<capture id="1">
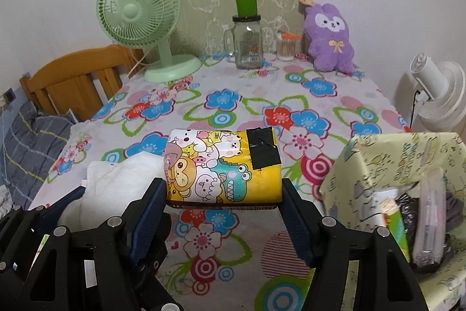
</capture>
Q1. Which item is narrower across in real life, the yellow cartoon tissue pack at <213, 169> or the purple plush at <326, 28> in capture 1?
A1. The yellow cartoon tissue pack

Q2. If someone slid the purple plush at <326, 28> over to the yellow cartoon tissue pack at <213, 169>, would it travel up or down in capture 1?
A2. Down

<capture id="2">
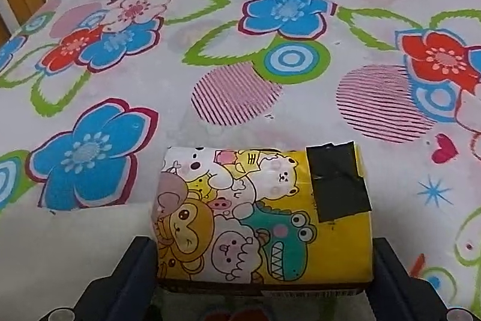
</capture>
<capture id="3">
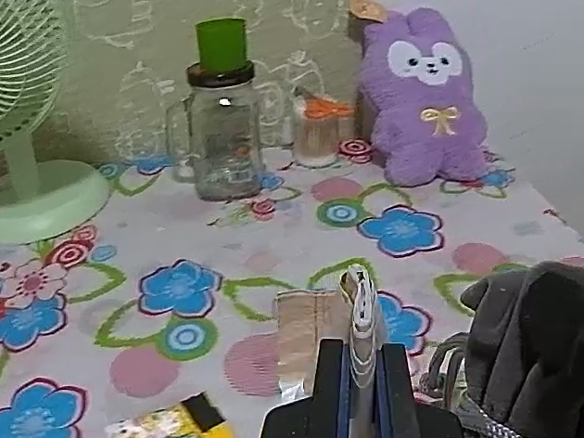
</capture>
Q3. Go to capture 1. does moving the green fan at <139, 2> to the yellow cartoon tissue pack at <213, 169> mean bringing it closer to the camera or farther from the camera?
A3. Closer

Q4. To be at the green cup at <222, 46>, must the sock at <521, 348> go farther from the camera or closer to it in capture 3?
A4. Farther

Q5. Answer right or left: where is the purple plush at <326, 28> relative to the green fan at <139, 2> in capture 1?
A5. Right

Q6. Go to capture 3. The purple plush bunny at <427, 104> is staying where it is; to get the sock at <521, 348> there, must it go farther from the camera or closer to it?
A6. Farther

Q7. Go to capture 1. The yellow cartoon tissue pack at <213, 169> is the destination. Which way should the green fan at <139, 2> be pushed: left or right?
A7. Right

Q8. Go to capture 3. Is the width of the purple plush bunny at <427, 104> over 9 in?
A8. No

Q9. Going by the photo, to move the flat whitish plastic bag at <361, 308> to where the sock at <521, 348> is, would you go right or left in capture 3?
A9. Right

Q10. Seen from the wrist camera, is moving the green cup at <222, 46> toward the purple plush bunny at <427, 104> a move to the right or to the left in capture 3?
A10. Right

